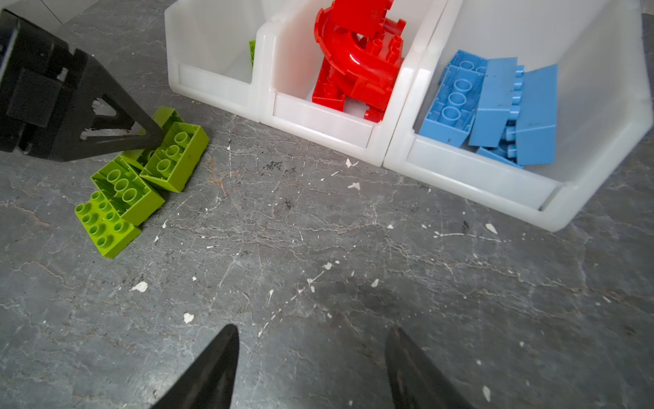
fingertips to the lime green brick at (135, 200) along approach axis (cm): 12.2
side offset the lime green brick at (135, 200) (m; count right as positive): -0.155
